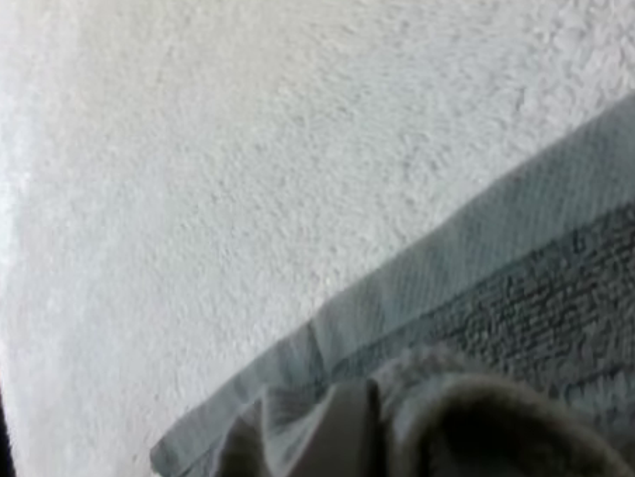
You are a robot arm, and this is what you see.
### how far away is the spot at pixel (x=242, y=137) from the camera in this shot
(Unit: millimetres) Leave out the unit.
252

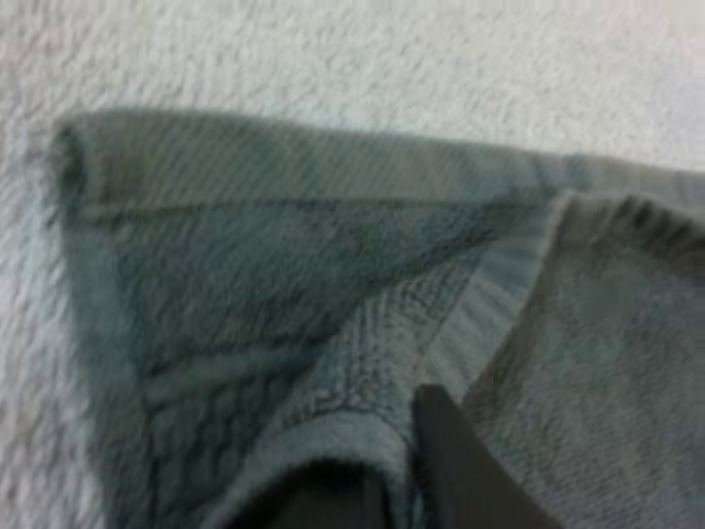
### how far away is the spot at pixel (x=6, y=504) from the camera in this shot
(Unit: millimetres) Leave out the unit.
101

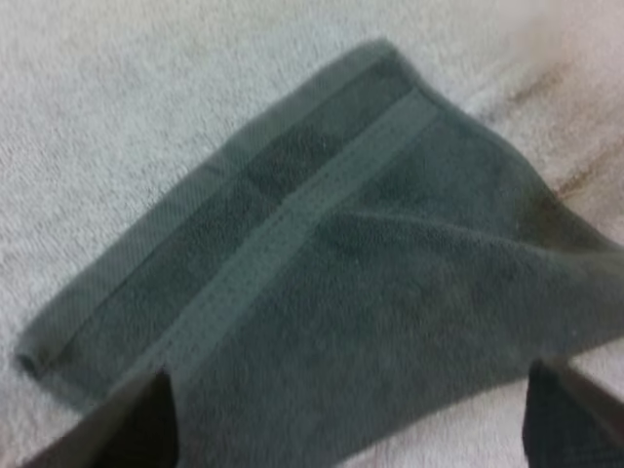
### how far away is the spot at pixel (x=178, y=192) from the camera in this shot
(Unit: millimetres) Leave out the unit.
309

